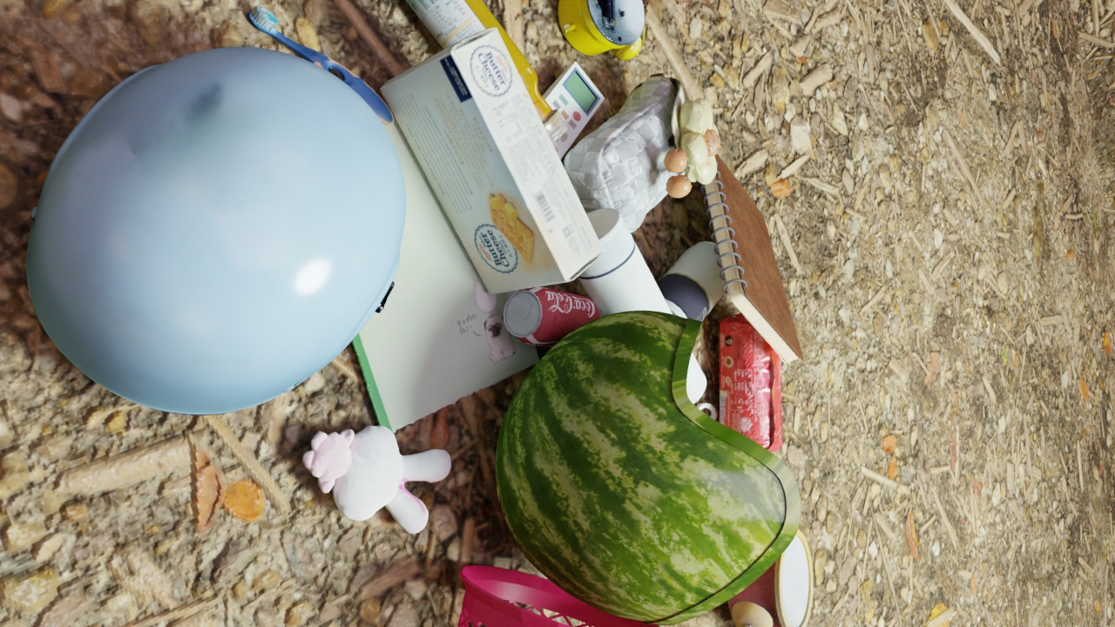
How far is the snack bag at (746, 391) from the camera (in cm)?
94.3
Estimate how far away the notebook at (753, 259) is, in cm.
90.8
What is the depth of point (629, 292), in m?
0.778
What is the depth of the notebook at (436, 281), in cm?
69.6
